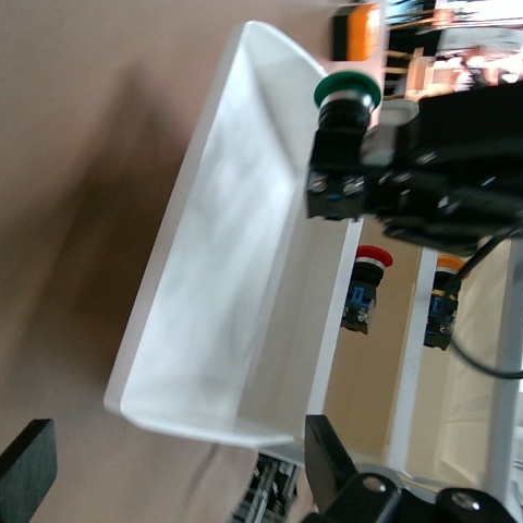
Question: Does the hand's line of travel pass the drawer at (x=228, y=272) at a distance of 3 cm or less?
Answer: no

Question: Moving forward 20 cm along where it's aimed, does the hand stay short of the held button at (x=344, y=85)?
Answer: no

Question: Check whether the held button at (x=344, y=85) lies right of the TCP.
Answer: yes

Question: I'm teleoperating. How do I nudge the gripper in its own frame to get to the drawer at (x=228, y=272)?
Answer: right by 2.5 cm, then up by 4.1 cm, then forward by 18.2 cm

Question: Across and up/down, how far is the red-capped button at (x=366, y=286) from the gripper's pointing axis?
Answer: right by 15.2 cm, then up by 2.5 cm

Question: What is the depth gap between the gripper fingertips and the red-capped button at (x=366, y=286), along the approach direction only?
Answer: 21.9 cm

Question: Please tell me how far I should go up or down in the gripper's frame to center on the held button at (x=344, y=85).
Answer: up by 16.0 cm

